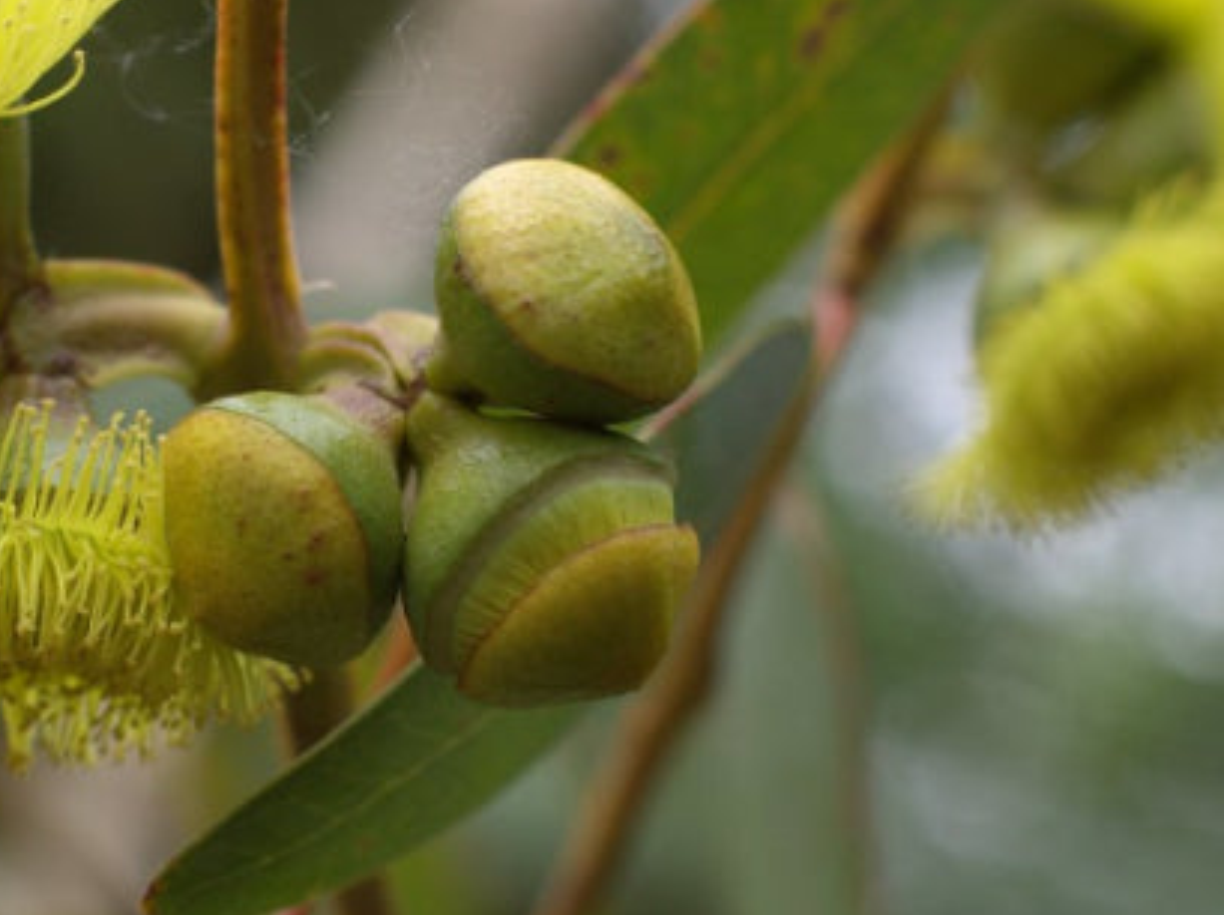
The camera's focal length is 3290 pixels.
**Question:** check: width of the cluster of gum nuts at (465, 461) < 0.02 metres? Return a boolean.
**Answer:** false

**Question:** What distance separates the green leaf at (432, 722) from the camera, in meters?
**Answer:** 0.237

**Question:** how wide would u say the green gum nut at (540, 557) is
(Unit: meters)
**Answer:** 0.020

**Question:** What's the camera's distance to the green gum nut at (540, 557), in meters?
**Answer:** 0.215

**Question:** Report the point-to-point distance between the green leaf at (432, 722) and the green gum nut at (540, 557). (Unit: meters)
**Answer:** 0.026

